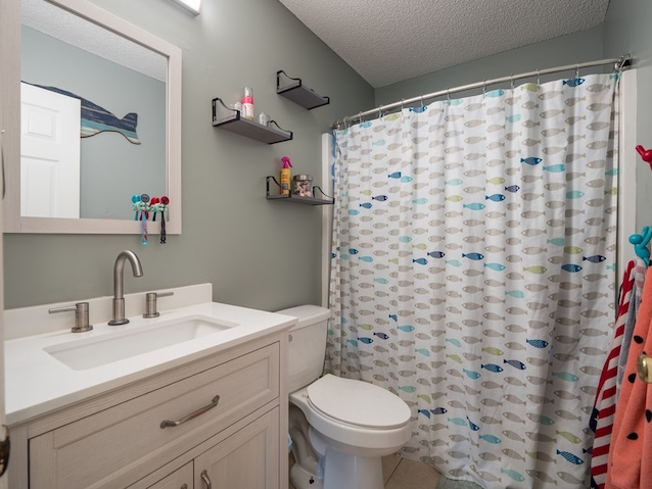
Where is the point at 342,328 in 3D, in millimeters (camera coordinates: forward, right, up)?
(2116, 111, -551)

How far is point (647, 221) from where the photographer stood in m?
1.14

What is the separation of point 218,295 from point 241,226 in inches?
13.7

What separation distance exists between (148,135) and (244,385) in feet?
3.17

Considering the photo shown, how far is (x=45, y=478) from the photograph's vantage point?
590 mm

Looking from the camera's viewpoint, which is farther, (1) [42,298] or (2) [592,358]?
(2) [592,358]

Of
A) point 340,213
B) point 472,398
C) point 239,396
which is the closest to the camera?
point 239,396

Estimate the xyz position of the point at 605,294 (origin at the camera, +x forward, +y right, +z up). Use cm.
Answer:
(141, 122, -22)

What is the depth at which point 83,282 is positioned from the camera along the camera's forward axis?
41.5 inches

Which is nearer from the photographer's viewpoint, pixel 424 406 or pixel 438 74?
pixel 424 406

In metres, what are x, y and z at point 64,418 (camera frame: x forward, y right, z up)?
(0.61, -0.49, -0.33)

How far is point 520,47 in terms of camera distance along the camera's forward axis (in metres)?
2.15

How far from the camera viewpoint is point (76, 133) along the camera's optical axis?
1035mm

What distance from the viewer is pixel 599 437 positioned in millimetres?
1144

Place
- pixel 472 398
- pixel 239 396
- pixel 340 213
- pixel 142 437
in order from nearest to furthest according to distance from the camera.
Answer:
pixel 142 437
pixel 239 396
pixel 472 398
pixel 340 213

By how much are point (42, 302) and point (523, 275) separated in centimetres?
186

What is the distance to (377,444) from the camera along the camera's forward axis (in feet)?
4.06

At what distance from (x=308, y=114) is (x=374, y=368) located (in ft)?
5.31

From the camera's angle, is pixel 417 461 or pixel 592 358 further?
pixel 417 461

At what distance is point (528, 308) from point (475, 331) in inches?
10.6

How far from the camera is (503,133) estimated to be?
155 cm

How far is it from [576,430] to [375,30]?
2360 mm

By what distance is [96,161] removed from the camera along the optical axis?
108cm
